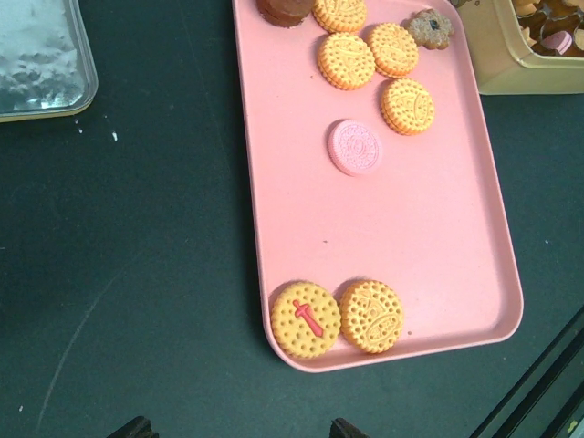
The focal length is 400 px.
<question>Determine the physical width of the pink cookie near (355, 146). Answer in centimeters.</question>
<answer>around 4.3 cm</answer>
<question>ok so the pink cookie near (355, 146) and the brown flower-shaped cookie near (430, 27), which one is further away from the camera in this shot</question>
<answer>the brown flower-shaped cookie</answer>
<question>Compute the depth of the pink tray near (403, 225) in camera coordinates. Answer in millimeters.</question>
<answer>around 303 mm</answer>
